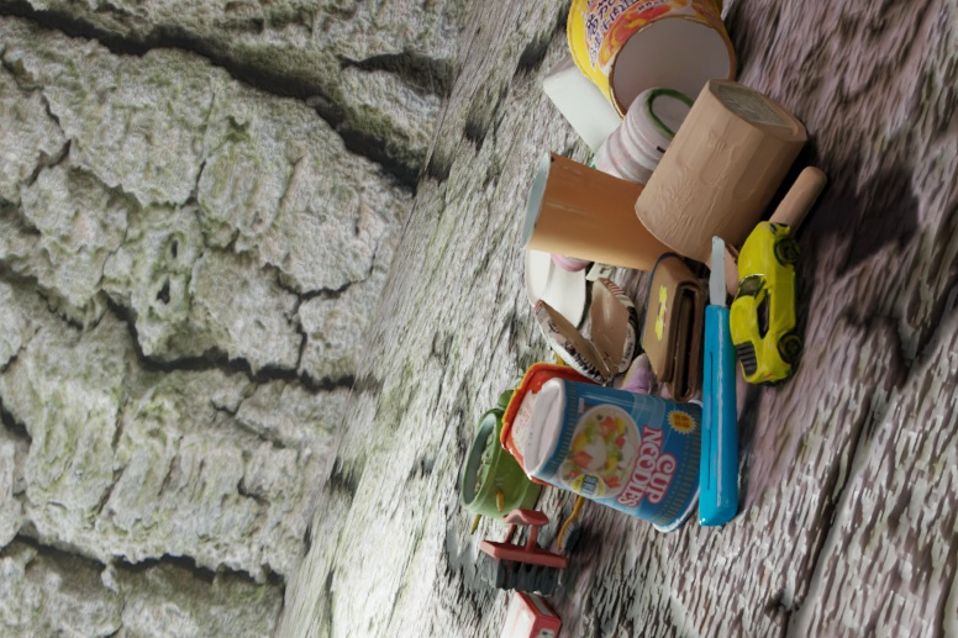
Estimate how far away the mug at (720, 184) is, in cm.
77.8
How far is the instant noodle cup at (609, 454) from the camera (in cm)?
79.2
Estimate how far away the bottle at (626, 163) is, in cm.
95.2
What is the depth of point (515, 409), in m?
0.94
